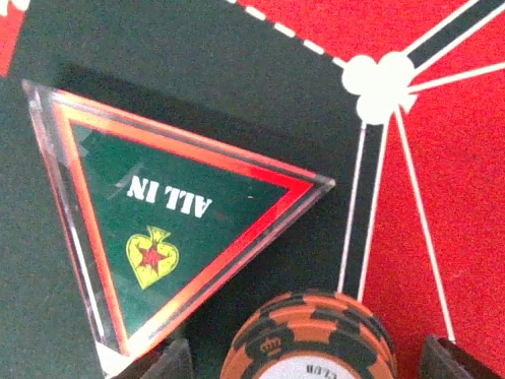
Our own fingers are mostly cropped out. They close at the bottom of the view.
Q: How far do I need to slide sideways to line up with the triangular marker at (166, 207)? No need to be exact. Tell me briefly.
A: Maybe 3 cm left.
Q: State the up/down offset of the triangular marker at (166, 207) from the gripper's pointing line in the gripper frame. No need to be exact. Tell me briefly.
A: Approximately 4 cm up.
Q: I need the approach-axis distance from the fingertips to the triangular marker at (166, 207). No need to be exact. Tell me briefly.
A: 1 cm along the approach axis.
